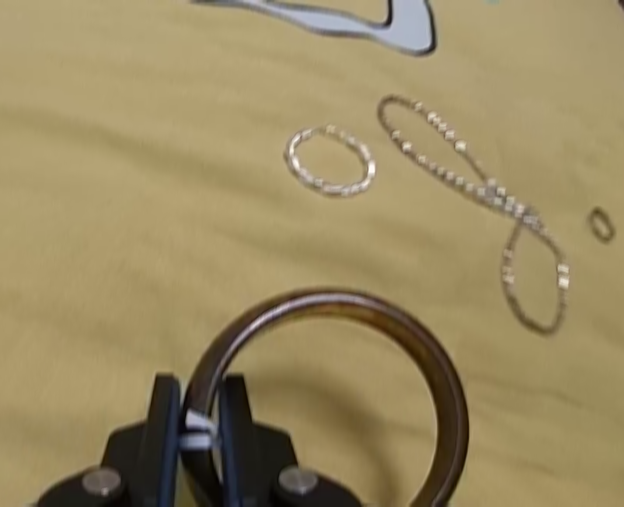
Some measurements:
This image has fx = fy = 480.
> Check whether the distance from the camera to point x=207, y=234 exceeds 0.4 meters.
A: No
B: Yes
A
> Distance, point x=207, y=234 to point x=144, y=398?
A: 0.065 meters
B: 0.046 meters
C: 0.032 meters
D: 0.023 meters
A
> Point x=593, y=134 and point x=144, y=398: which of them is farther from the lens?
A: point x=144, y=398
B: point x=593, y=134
B
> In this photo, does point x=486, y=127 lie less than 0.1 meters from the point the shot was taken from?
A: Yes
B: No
B
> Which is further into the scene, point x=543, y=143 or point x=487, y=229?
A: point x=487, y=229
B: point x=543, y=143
B
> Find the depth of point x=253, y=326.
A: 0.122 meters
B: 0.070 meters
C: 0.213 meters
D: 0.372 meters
A
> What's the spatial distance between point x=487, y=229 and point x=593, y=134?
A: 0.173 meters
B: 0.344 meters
A
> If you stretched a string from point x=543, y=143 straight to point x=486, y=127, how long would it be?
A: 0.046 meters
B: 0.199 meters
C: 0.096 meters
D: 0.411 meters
A
